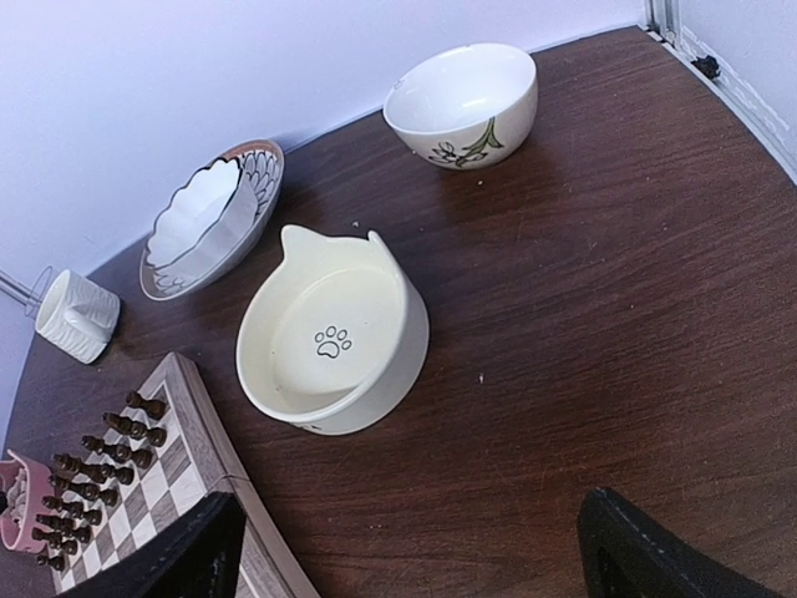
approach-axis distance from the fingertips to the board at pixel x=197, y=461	124 mm
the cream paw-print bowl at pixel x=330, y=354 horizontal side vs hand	Left
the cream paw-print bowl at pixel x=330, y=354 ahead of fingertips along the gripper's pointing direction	172 mm
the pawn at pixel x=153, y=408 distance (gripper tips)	287 mm
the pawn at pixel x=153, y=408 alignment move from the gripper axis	Left: 204 mm / down: 113 mm
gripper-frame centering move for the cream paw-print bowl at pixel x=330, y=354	Left: 51 mm / down: 58 mm
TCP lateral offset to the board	Left: 146 mm
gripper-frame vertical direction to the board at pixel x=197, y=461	Down
